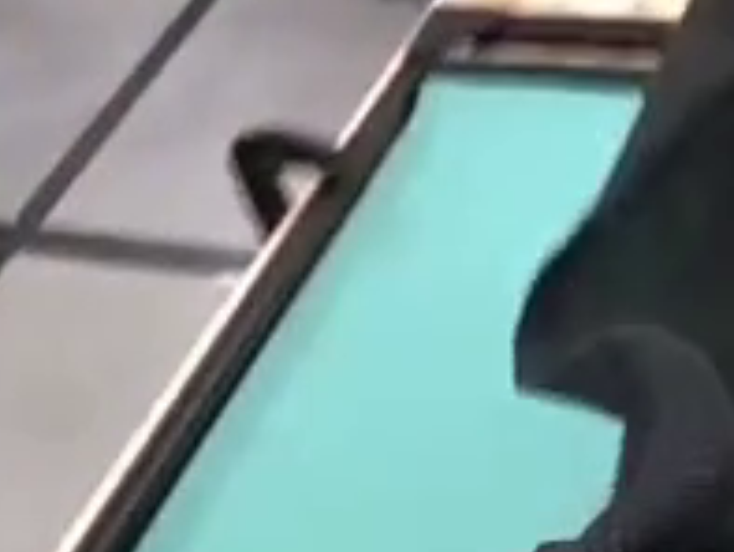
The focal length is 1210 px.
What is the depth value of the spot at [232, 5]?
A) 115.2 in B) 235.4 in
A

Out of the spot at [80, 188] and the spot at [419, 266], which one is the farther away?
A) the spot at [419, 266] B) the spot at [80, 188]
B

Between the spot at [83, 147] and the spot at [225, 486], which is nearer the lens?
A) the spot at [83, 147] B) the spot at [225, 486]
B

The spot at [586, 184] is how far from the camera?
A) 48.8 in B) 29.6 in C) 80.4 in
B

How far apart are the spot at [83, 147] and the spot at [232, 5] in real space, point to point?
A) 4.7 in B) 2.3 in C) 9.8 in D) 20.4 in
D

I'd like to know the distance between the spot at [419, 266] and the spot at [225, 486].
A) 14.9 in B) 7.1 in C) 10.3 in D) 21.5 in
B

